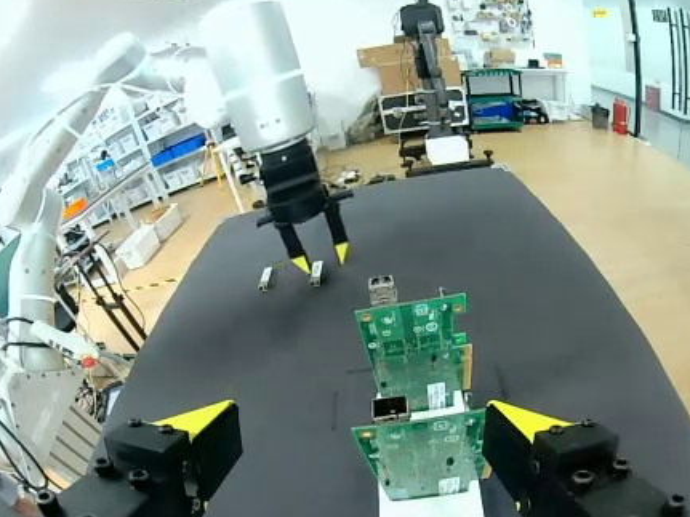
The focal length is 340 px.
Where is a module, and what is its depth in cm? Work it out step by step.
Position in the image: (421, 359)
Edges: (371, 363), (471, 347)
Size in pixels = sqrt((471 - 371)**2 + (363 - 347)**2) = 101 px
True size ~ 6.7 cm
Distance = focal length * true size / size in pixels = 340 * 6.7 / 101 = 22.6 cm
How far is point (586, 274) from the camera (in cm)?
38.0
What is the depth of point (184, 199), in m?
3.794
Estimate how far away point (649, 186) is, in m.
1.949
